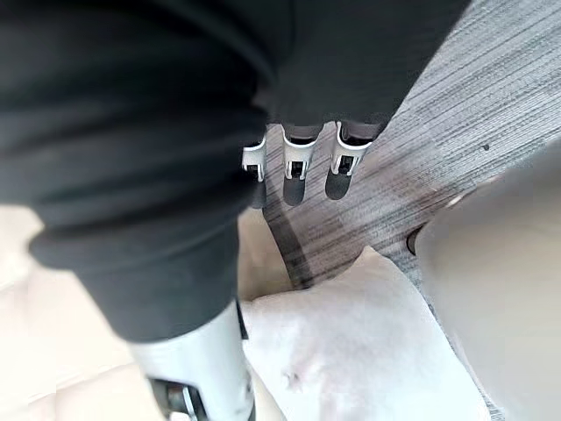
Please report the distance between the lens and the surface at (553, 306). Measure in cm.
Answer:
10.0
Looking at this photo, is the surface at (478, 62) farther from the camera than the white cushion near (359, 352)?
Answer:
Yes.
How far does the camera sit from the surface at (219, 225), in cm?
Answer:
6.0
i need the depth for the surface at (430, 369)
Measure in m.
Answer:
0.338
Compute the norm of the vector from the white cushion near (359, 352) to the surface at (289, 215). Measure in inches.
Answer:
14.0
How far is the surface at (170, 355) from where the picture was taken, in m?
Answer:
0.068
